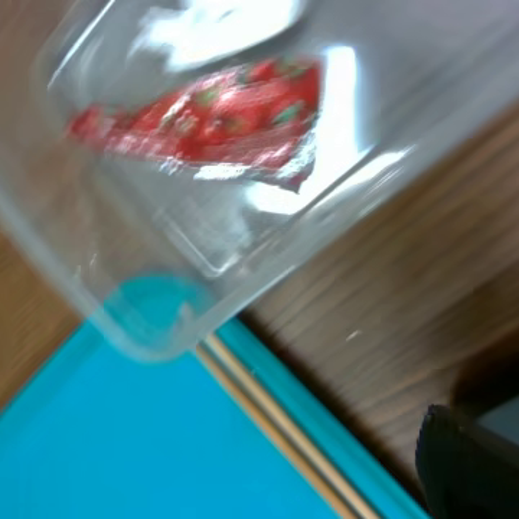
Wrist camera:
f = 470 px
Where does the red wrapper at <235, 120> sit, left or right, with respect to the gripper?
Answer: right
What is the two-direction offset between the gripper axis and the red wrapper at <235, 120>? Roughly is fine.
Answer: Go 0.02 metres right and 0.04 metres up.
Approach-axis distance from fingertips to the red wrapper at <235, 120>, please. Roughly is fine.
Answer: The red wrapper at <235, 120>: 0.17 metres.
